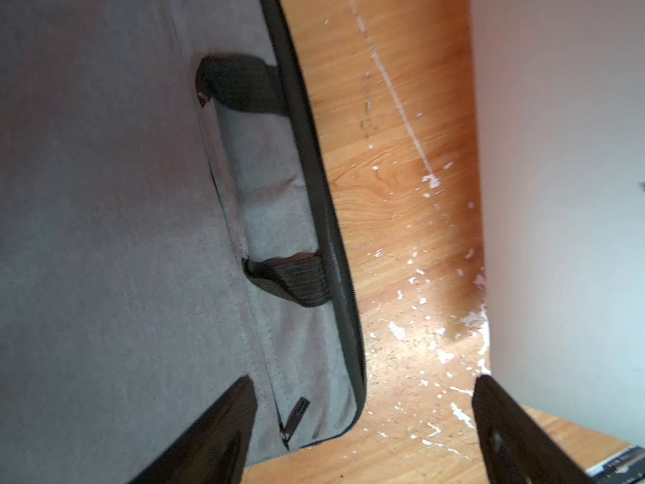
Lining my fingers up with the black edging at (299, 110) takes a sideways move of 5 cm left.
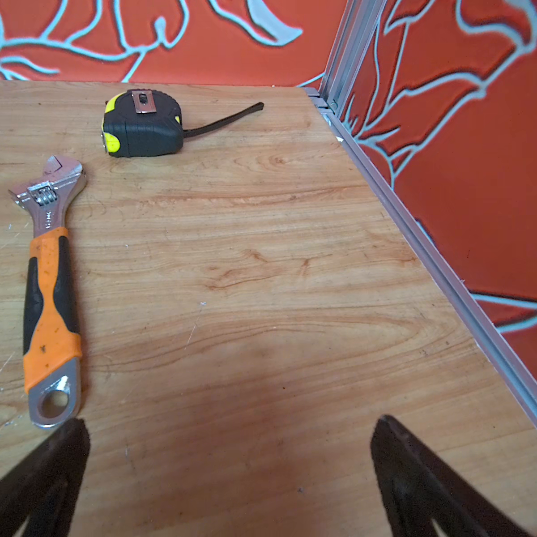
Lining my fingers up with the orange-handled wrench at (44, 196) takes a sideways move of 15 cm left.
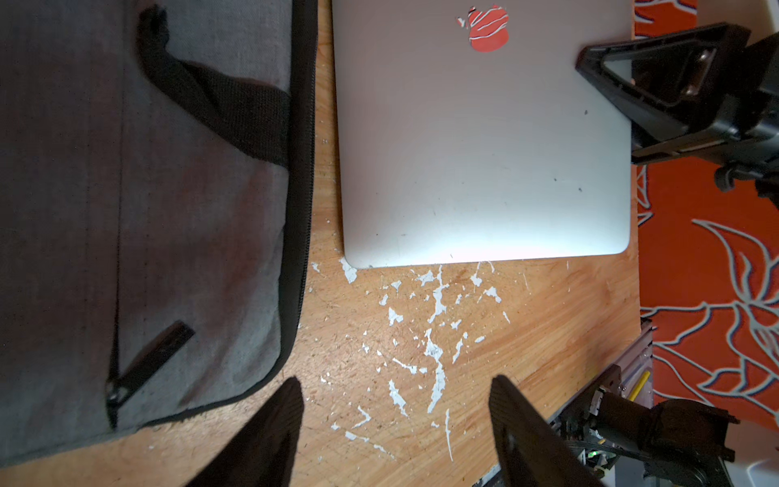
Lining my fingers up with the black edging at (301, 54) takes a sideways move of 5 cm left.
